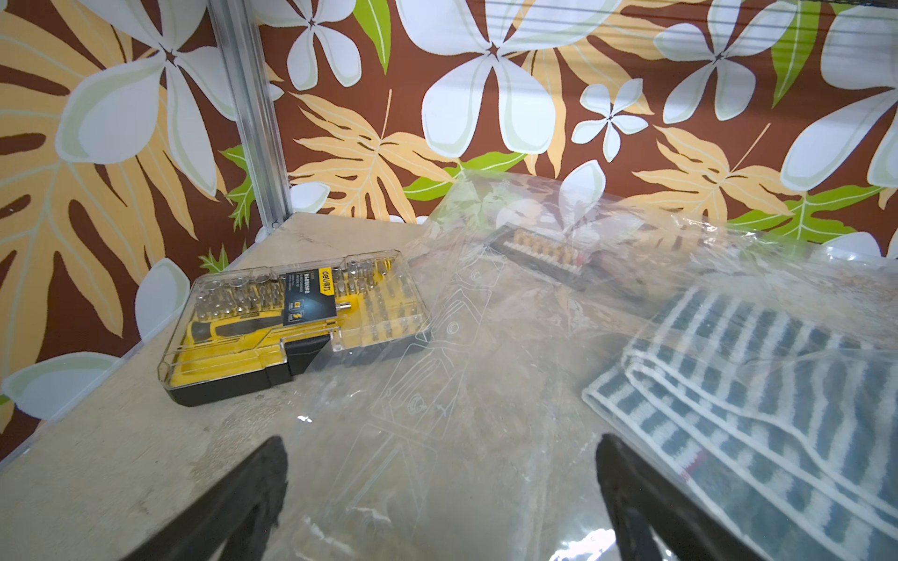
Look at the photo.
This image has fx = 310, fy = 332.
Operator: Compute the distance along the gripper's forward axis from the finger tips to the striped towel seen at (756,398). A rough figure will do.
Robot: Around 9 cm to go.
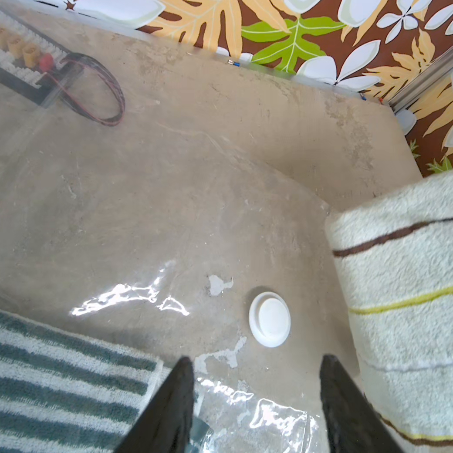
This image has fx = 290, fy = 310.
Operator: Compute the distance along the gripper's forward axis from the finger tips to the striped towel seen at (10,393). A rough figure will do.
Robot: Around 5 cm to go.
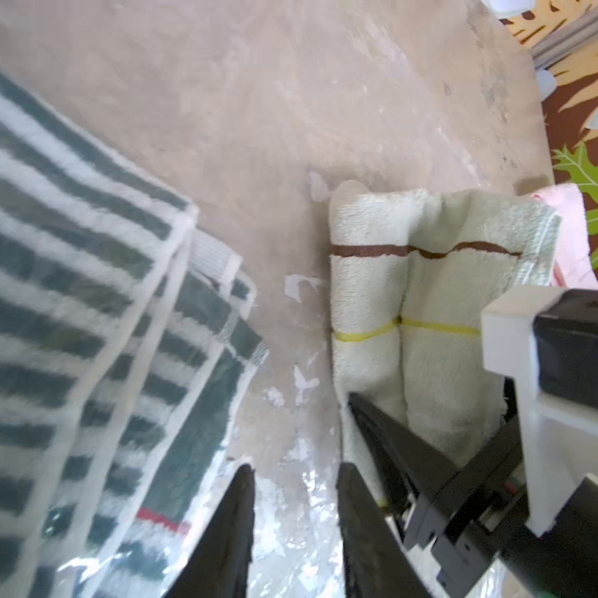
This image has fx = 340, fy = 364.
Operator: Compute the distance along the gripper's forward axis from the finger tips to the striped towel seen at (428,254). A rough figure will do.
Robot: Around 13 cm to go.
